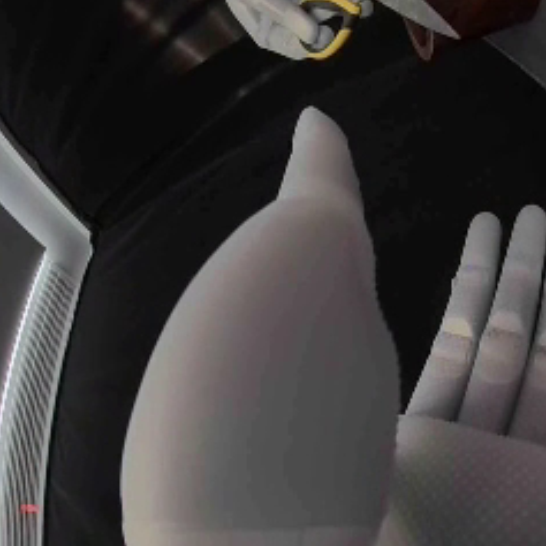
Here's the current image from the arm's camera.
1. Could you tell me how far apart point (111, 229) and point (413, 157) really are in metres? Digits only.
1.520
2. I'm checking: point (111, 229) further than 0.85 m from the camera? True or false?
true
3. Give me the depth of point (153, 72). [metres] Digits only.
1.297
